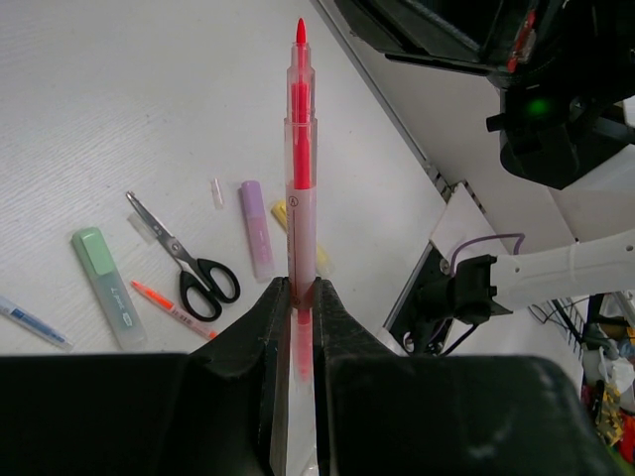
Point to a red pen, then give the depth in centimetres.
(x=301, y=149), 11.4 cm
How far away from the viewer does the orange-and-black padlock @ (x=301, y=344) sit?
not in this picture
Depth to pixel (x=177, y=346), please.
~38.5 cm
